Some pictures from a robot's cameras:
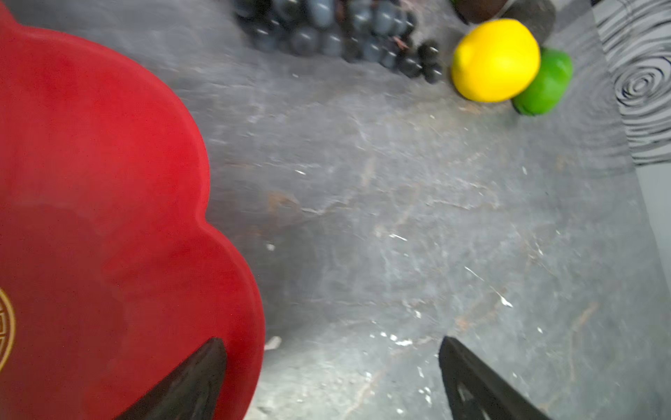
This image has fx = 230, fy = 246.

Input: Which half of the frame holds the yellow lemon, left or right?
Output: right
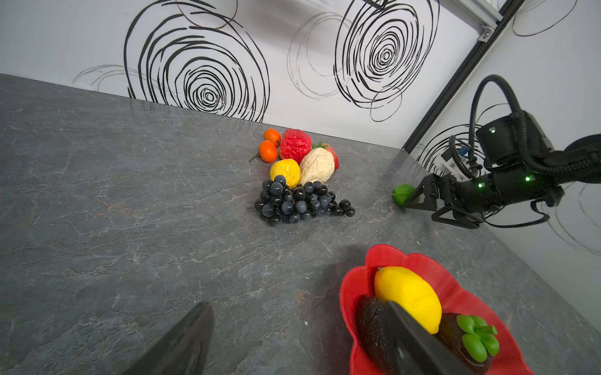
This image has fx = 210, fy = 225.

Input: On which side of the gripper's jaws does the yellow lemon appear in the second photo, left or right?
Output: right
